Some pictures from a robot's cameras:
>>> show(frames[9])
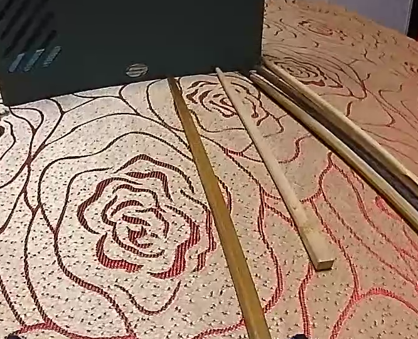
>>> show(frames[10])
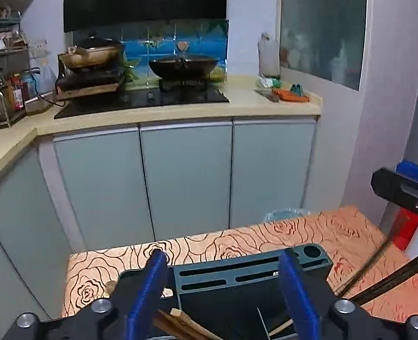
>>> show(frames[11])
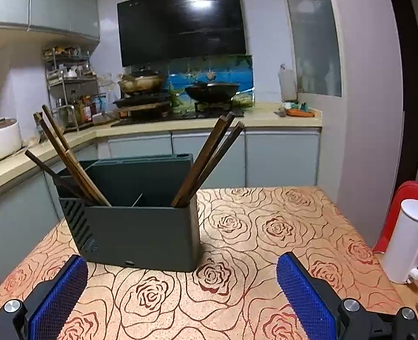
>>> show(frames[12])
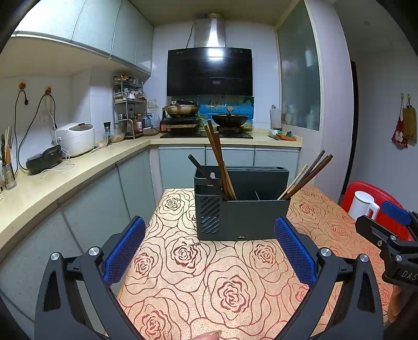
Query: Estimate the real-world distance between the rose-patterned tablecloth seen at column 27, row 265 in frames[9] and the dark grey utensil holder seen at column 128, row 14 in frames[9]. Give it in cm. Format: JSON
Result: {"answer_cm": 18.9}
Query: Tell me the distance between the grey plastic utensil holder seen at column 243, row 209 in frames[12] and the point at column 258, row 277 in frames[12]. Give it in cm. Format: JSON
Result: {"answer_cm": 14.8}
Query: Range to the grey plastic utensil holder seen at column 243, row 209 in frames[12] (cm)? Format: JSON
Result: {"answer_cm": 32.5}
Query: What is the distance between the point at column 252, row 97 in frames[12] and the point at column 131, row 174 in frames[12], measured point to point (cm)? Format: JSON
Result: {"answer_cm": 137.4}
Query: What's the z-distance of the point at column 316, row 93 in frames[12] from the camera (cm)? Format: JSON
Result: {"answer_cm": 80.9}
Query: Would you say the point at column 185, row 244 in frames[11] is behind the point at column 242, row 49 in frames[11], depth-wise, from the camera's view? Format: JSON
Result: {"answer": false}
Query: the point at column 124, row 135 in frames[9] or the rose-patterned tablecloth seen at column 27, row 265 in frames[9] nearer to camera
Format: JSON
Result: {"answer": "rose-patterned tablecloth seen at column 27, row 265 in frames[9]"}
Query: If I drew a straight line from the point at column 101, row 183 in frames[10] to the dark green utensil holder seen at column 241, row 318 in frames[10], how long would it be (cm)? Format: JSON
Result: {"answer_cm": 95.0}
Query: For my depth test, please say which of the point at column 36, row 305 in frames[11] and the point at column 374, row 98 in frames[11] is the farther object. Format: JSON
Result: {"answer": "point at column 374, row 98 in frames[11]"}
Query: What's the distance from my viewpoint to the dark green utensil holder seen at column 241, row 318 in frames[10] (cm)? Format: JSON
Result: {"answer_cm": 25.0}
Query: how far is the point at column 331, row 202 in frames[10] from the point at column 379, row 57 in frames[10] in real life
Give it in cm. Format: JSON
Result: {"answer_cm": 62.8}
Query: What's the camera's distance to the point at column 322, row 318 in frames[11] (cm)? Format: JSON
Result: {"answer_cm": 6.7}
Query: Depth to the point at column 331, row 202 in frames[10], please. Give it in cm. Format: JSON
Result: {"answer_cm": 104.1}
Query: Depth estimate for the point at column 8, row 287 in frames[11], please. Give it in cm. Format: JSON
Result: {"answer_cm": 26.0}
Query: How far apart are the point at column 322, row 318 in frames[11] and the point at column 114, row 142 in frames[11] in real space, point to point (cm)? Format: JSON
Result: {"answer_cm": 128.5}
